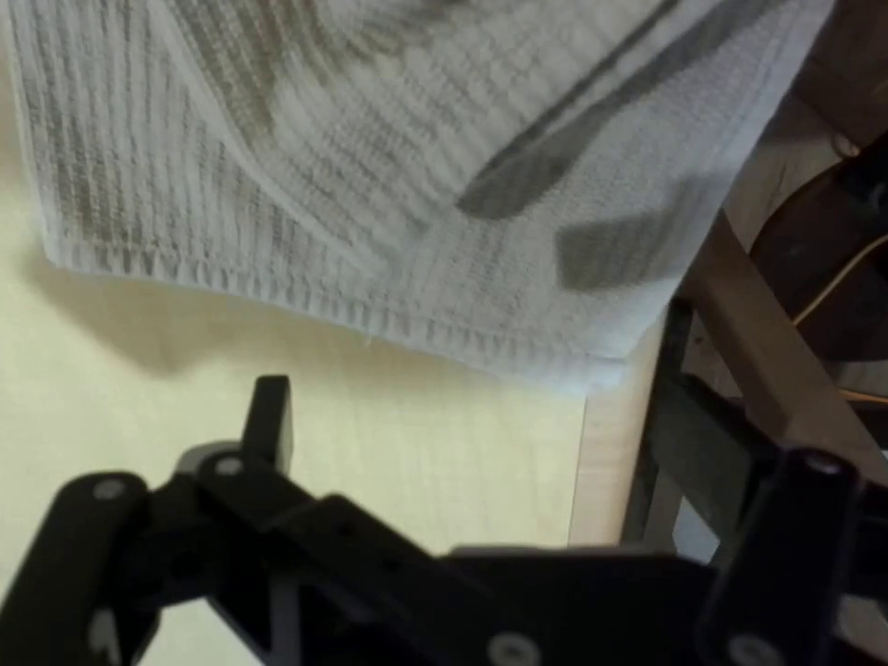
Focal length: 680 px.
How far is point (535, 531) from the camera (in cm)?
32.0
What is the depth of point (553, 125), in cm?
19.5
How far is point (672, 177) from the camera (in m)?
0.199
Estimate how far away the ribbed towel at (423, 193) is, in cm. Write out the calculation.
True span ≈ 22.5 cm
Edge pixels: (38, 193), (727, 193)
Span in pixels = 727 - 38 = 689 px
Distance from the camera = focal length · true span / span in pixels = 680 · 22.5 / 689 = 22.2 cm
